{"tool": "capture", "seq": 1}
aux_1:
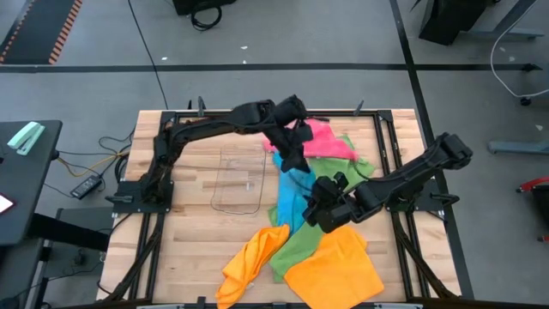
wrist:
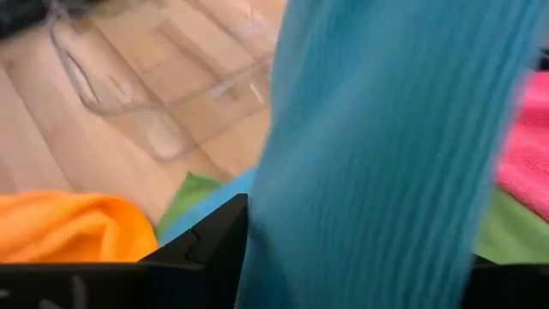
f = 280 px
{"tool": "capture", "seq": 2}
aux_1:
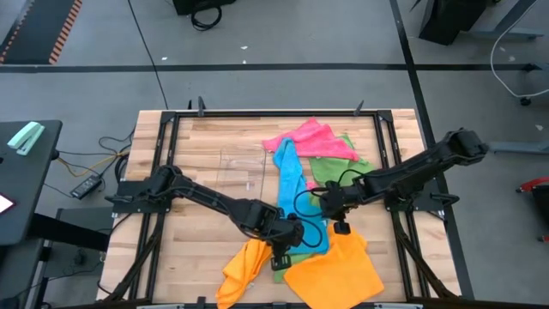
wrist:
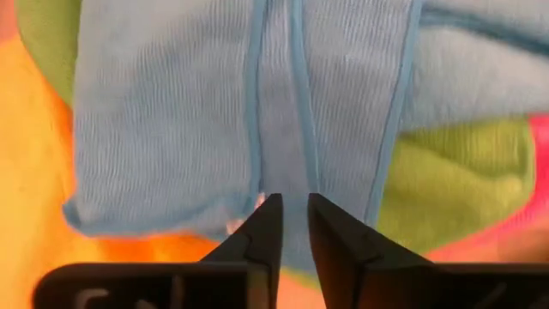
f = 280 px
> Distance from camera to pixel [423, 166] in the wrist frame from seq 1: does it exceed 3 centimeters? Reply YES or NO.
YES
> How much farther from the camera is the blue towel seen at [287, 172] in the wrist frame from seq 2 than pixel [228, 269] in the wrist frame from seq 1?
4.1 centimeters
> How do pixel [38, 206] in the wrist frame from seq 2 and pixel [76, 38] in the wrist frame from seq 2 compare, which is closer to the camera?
Pixel [76, 38] in the wrist frame from seq 2
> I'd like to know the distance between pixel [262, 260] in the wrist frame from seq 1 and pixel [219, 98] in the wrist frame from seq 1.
29.1 centimeters
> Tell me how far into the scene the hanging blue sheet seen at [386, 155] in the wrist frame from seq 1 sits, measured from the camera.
6.8 centimeters
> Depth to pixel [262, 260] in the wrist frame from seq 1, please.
9.0 centimeters
